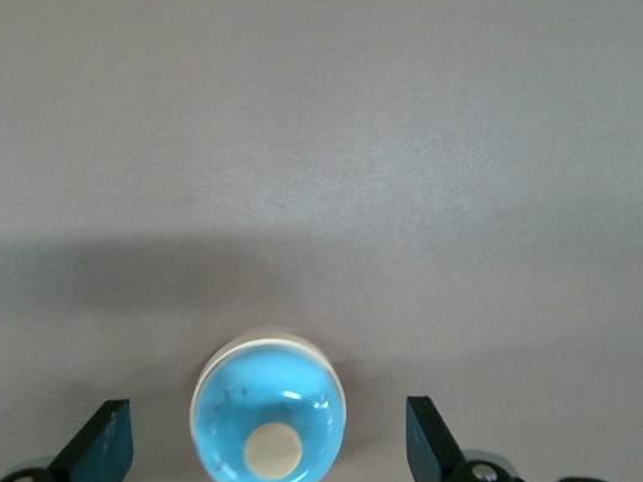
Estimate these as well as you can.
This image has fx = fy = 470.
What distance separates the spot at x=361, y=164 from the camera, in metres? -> Close to 0.203 m.
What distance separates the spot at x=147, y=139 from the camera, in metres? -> Close to 0.192 m.
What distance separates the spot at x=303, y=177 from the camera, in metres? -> Close to 0.201 m.
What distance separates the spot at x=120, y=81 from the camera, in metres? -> Close to 0.190 m.
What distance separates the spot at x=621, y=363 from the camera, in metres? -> Close to 0.219 m.
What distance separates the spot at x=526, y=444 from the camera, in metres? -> Close to 0.216 m.
